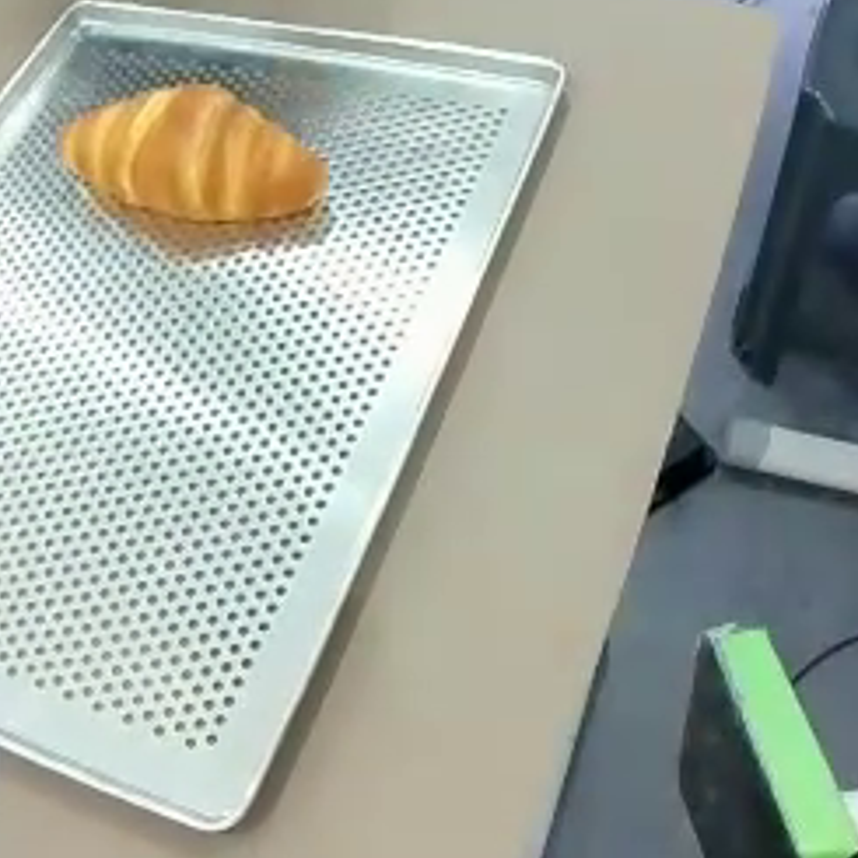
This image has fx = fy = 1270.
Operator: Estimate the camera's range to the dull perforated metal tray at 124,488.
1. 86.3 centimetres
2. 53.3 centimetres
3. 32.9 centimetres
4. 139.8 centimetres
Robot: 2.
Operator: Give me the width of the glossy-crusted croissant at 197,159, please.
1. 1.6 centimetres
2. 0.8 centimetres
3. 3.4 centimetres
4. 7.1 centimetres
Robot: 4.
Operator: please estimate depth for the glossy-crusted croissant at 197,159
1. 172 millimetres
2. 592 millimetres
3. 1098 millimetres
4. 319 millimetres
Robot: 2.
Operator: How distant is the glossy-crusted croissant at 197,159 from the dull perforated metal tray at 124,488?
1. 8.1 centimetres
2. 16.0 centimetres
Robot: 2.
